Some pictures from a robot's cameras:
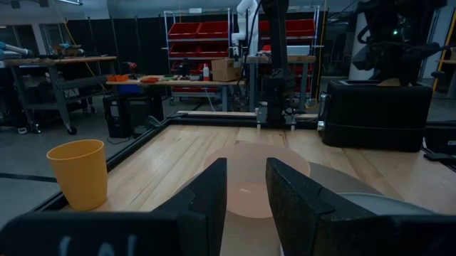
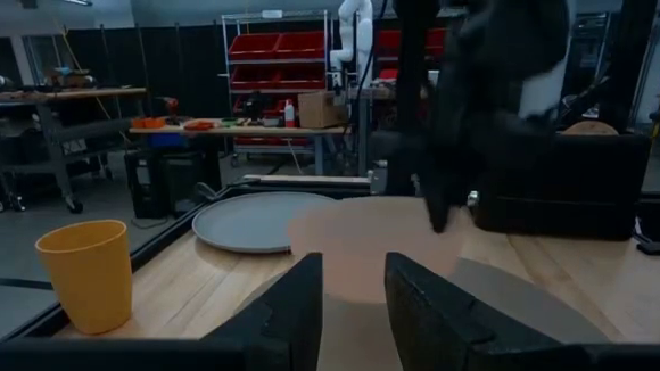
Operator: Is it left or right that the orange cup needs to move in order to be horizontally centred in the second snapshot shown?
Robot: right
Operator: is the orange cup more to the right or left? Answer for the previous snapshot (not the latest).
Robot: left
